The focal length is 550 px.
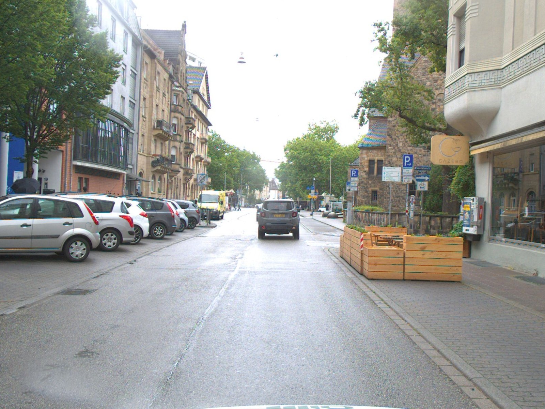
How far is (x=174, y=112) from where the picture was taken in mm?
70547

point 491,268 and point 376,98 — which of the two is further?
point 376,98

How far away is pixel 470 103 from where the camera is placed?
15.5 metres

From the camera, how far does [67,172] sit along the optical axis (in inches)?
1443

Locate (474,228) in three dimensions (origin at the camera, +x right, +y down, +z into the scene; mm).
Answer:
(5772, 649, 15624)

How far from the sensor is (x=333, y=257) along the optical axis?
16.1m

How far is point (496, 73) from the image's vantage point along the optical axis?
49.3 ft

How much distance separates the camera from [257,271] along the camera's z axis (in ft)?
42.2

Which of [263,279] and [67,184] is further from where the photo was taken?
[67,184]

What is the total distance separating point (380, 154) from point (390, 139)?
2.97m

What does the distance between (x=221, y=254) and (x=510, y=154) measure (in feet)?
29.1

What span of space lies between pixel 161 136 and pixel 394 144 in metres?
26.6

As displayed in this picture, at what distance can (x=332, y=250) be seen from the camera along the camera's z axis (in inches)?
726

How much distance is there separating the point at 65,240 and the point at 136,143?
42.5 m

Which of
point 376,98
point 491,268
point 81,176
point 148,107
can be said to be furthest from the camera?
point 148,107

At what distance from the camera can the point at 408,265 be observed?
1144 cm

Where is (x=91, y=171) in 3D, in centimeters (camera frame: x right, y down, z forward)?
(-1358, -234, 4146)

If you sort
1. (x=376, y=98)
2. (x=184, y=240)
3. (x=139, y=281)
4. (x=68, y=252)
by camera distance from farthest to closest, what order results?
1. (x=376, y=98)
2. (x=184, y=240)
3. (x=68, y=252)
4. (x=139, y=281)

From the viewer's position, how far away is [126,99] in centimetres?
4985

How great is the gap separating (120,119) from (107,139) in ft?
10.0

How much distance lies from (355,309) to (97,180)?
37.8 m

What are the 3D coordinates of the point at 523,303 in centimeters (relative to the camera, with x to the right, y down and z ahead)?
(410, 155, 895)

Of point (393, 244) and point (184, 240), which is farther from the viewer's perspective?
point (184, 240)
